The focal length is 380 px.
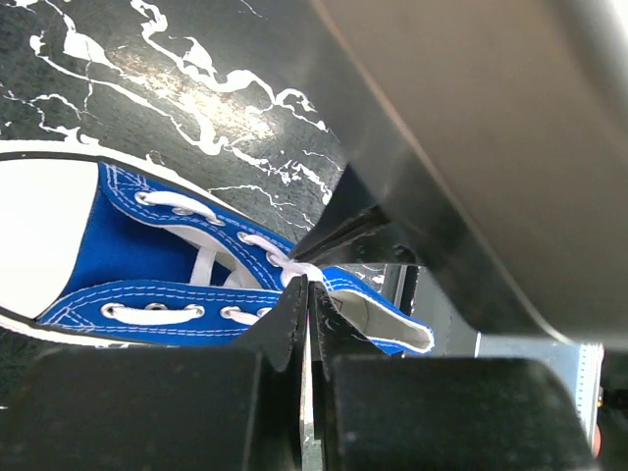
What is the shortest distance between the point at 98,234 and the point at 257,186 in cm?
11.5

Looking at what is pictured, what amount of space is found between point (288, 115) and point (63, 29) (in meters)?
0.14

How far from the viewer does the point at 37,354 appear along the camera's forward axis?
17.9cm

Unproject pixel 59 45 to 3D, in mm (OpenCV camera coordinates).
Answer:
(-126, -95, 186)

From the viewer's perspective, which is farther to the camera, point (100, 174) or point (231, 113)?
point (231, 113)

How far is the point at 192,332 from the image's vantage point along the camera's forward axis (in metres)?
0.18

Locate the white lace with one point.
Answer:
(292,269)

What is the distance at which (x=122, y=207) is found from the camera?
0.16 meters

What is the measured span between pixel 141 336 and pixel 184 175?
9.6 centimetres

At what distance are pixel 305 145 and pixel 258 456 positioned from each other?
0.822ft

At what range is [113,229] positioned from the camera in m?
0.16

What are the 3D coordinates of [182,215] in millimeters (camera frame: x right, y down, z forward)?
(-61, -11, 174)

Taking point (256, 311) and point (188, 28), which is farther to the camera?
point (188, 28)

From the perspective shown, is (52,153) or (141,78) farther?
(141,78)

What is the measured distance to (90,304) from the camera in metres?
0.15

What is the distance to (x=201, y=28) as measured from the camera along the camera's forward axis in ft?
0.76

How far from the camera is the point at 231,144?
0.796 ft

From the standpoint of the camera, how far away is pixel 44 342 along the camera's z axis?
18.1 cm
